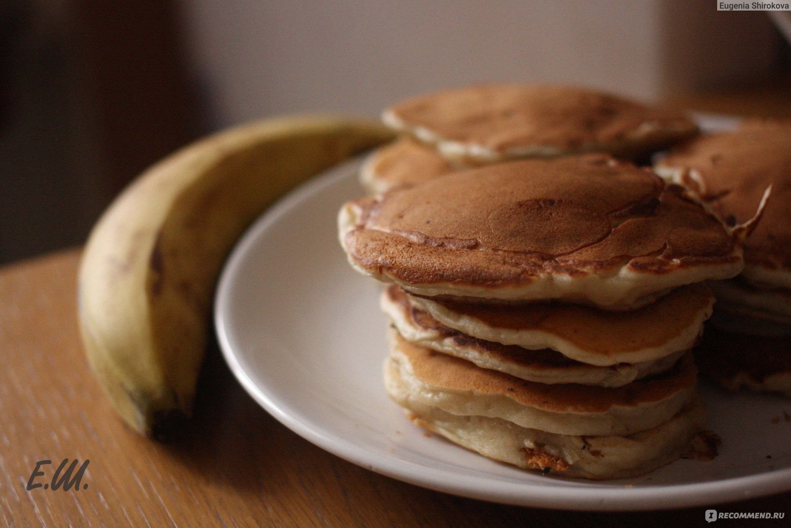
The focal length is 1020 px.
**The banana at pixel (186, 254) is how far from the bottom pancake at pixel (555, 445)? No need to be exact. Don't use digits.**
One hundred seventy-five millimetres

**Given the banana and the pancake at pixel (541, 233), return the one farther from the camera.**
The banana

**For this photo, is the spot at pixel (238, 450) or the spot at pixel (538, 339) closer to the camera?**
The spot at pixel (538, 339)

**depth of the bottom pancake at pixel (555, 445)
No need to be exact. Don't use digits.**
Two hundred seventy-three millimetres

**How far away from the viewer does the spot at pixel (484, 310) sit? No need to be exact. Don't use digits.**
Two hundred seventy-three millimetres

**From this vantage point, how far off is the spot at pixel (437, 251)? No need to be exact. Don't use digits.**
Two hundred seventy-three millimetres

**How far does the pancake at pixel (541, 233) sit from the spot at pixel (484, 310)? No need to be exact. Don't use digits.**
Twenty-six millimetres

